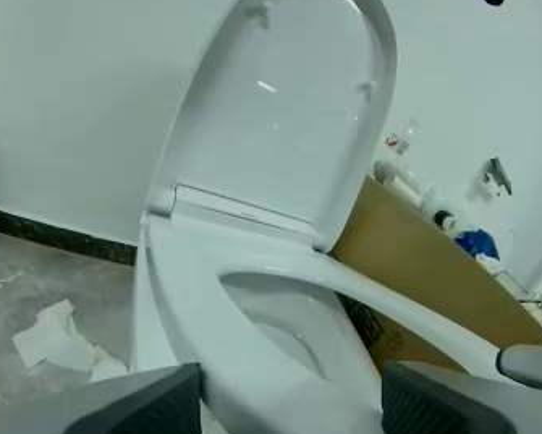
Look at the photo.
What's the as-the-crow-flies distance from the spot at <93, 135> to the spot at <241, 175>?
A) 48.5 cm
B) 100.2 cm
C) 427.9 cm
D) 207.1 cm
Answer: A)
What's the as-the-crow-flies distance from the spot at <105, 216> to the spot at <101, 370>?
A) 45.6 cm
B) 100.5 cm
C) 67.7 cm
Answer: A)
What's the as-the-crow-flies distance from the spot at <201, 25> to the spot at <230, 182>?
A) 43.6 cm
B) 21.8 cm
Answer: A)
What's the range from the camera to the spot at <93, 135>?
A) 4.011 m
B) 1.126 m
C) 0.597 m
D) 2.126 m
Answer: C)
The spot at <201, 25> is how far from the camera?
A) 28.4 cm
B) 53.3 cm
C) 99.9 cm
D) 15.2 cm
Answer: B)
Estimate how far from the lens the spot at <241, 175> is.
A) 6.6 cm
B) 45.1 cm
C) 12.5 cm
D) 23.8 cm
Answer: B)
